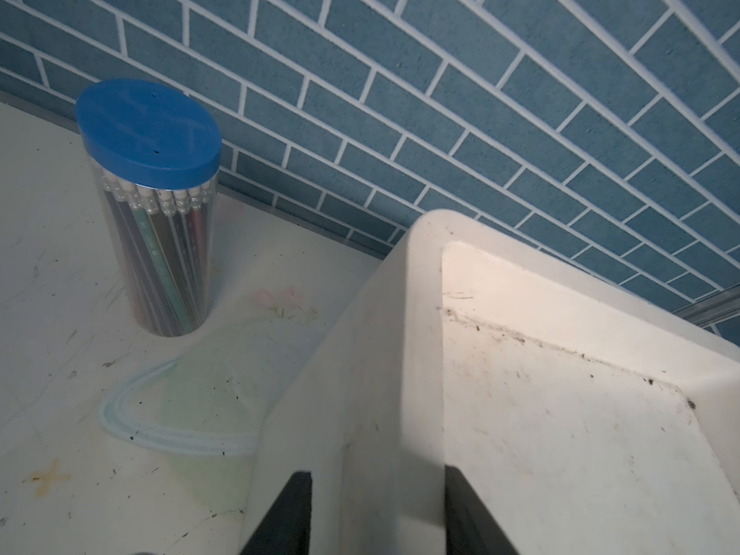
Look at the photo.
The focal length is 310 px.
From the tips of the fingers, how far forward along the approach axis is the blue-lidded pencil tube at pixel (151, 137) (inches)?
5 inches more.
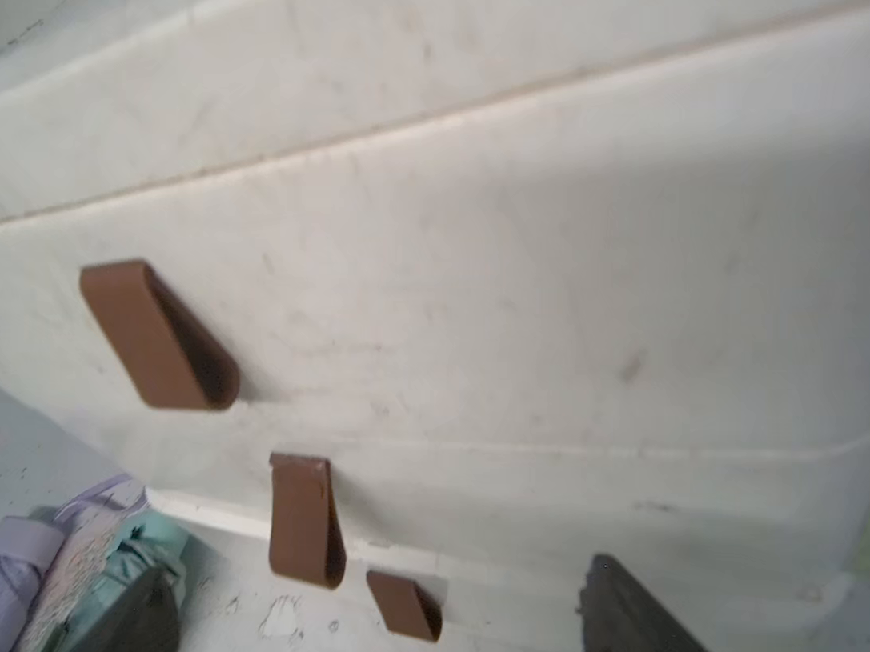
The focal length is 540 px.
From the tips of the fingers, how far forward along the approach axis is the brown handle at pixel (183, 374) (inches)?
1 inch more.
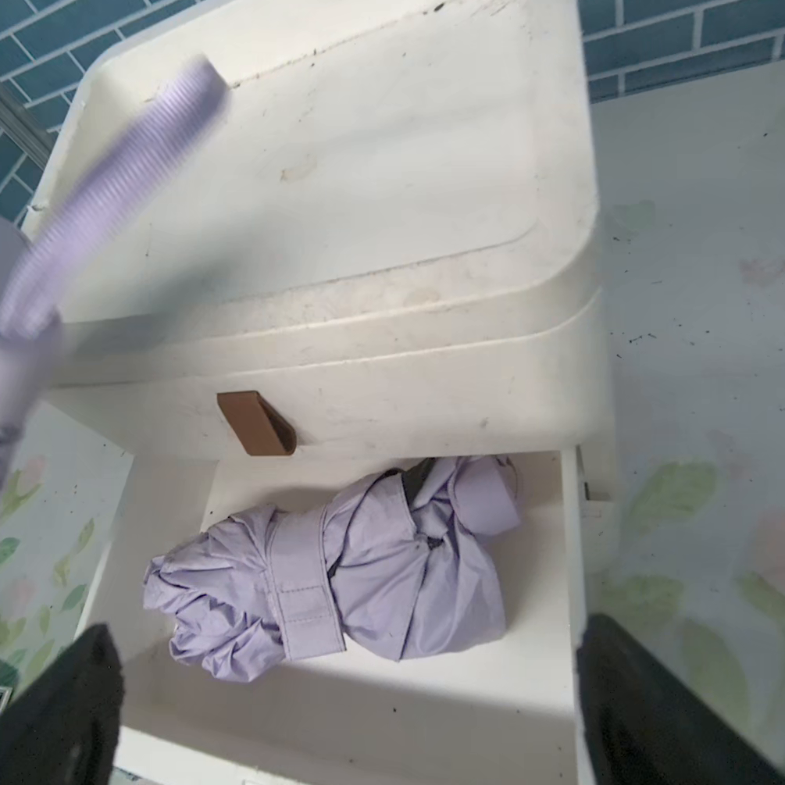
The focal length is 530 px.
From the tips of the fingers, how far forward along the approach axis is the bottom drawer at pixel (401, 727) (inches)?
3 inches more.
